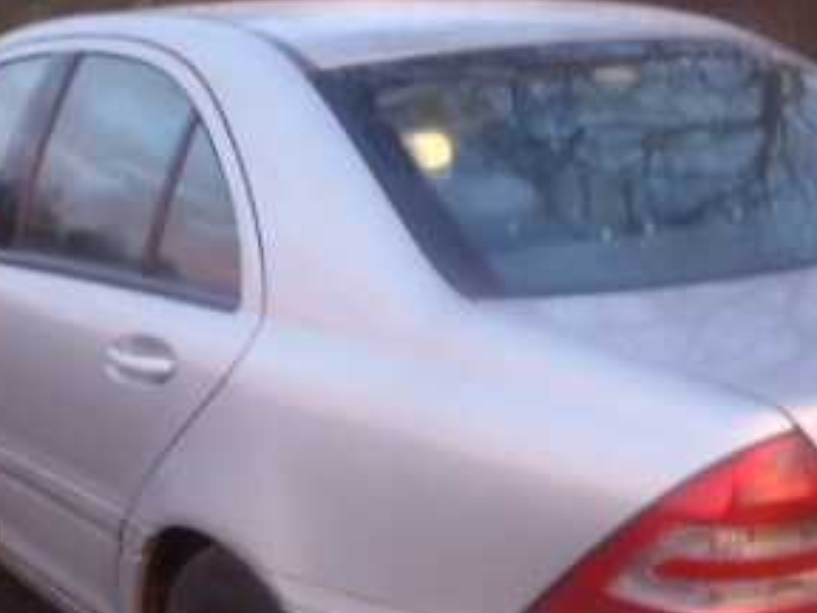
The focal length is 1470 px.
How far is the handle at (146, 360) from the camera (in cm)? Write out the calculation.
Edges: (105, 353), (178, 364)
Physical size ≈ 11.5 cm
Size in pixels = sqrt((178 - 105)^2 + (364 - 353)^2) = 74 px
Distance from the camera = focal length * physical size / size in pixels = 1470 * 11.5 / 74 = 228.4 cm
